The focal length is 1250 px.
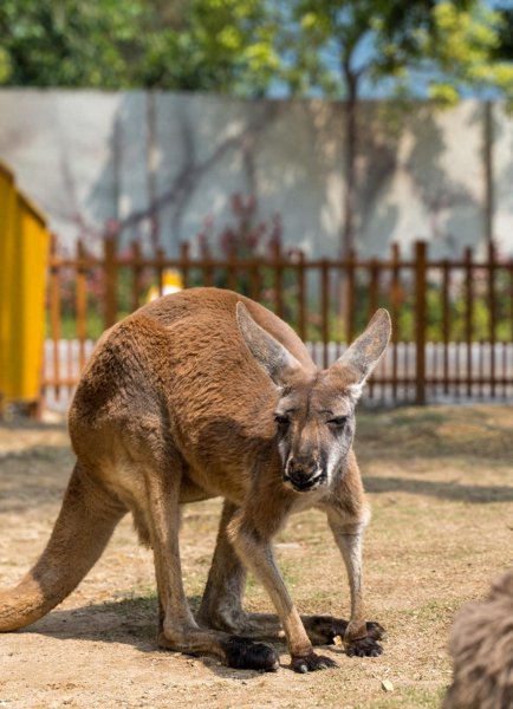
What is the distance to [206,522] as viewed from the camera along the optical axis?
23.0 feet

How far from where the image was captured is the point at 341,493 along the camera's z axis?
453cm

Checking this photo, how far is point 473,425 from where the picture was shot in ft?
32.4

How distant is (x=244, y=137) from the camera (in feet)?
66.1

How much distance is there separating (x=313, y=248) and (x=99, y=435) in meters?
15.6

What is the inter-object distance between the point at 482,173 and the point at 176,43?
6.69 meters

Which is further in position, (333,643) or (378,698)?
(333,643)

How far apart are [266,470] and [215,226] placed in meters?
15.8

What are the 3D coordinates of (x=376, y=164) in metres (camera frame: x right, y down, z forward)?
(1.99, -3.15, 20.78)

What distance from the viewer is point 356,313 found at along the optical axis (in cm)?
1789

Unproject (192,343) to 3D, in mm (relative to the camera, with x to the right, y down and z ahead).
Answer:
(-257, -45, 4992)

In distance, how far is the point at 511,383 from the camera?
1304cm

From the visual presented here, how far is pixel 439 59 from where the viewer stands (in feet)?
67.4

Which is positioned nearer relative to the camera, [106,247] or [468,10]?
[106,247]

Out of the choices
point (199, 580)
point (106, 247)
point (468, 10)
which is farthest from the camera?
point (468, 10)

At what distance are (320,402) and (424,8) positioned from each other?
44.2 feet

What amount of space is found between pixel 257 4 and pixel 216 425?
16.3 m

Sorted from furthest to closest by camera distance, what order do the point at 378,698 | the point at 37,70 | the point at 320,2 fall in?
1. the point at 37,70
2. the point at 320,2
3. the point at 378,698

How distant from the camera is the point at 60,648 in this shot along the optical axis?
4.82 metres

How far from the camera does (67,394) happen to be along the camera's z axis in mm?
12508

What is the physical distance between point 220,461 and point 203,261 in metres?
7.45

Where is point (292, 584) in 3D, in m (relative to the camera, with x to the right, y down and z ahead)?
(0.16, 1.01, 5.49)

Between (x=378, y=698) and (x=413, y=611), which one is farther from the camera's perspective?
(x=413, y=611)
